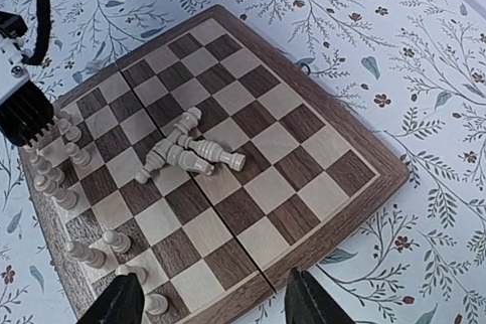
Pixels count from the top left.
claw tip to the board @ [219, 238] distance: 15.7 cm
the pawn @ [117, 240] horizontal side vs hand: left
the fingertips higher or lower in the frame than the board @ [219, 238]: lower
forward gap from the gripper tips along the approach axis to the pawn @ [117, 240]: 11.4 cm
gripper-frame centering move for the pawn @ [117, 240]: 6.8 cm to the left and 10.1 cm down
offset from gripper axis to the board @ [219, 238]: 0.9 cm to the right and 10.1 cm down
